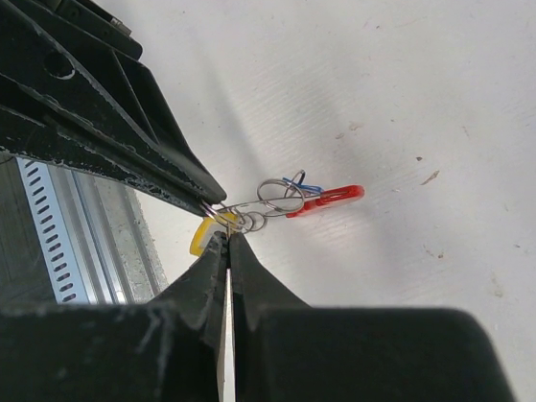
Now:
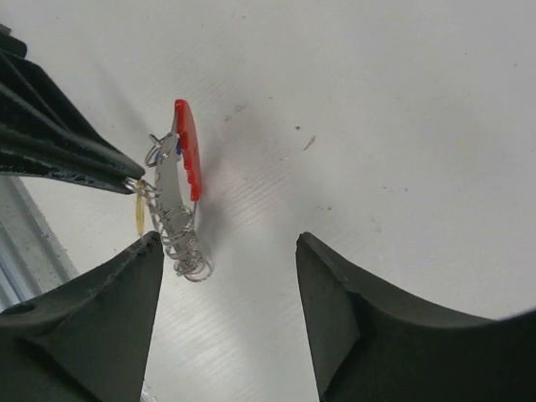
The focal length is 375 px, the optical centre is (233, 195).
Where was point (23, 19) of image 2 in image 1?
[152, 10]
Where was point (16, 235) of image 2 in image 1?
[112, 216]
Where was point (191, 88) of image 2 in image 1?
[305, 98]
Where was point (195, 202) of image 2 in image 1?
[288, 218]
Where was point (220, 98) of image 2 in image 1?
[334, 113]
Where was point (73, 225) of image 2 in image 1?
[164, 218]
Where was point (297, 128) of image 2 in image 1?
[418, 158]
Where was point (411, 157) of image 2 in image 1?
out of view
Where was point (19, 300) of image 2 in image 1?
[105, 278]
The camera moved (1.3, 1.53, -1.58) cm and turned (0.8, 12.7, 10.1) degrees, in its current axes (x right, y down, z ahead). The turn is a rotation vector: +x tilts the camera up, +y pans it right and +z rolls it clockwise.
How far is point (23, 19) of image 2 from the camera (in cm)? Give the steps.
In image 1: (152, 10)
Lens distortion: small
Corrected for the turn = (152, 10) rotated by (-0.8, -12.7, -10.1) degrees = (26, 27)
Disparity in y = 27 - 19 = 8 px, too small to triangulate
Depth ≈ 35.6 cm
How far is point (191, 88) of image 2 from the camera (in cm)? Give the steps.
In image 1: (305, 98)
Lens distortion: small
Corrected for the turn = (305, 98) rotated by (-0.8, -12.7, -10.1) degrees = (204, 101)
Disparity in x = 204 - 191 = 13 px
Pixels from centre = 204 - 233 = -29 px
Depth = (focal length · move right - pixels from centre · move ahead) / disparity = (375 · 1.3 - (-29) · (-1.58)) / 13 = (487.5 - 45.82) / 13 = 441.68 / 13 = 34.0 cm
